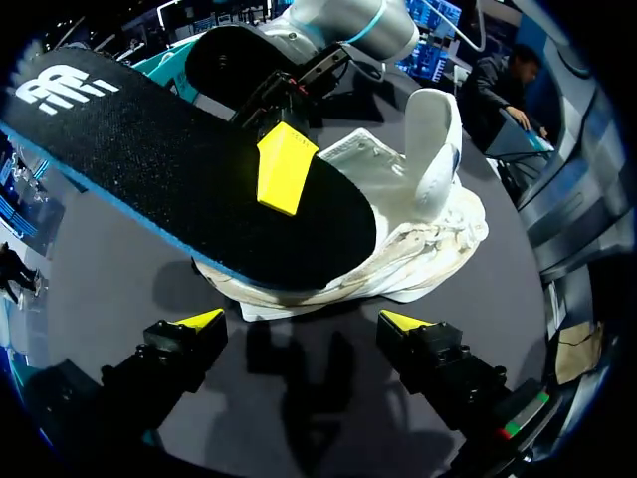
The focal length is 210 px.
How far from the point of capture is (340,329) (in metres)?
0.180

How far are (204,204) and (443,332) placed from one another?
0.343 ft

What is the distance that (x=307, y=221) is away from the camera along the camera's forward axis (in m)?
0.105

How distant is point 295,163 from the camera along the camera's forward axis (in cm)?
9.5

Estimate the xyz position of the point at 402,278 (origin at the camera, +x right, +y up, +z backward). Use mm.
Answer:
(68, -30, -146)

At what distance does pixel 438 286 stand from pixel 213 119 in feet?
0.798

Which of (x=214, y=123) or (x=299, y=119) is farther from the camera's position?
(x=299, y=119)

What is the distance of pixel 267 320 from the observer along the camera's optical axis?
0.596 ft

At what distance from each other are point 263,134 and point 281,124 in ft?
0.039

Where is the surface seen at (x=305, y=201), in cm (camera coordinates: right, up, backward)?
(-0.4, 1.9, -10.6)

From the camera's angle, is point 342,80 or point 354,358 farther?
point 342,80

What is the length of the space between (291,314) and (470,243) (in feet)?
0.579

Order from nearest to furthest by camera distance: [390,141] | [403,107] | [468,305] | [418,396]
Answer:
[418,396] < [468,305] < [390,141] < [403,107]

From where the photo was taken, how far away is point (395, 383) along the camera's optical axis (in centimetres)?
15.5

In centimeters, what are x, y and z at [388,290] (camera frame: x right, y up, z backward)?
(5.9, -4.0, -15.1)

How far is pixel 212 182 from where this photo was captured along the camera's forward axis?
7.2 cm

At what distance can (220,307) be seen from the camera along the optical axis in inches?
7.24

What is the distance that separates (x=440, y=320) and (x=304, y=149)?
209 millimetres

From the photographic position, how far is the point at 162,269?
19.6cm

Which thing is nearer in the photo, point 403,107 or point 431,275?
point 431,275

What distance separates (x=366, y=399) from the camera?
0.149 metres

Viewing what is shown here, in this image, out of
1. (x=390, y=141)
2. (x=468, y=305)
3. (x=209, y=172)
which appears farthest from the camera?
(x=390, y=141)

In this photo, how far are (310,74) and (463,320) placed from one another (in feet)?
0.899
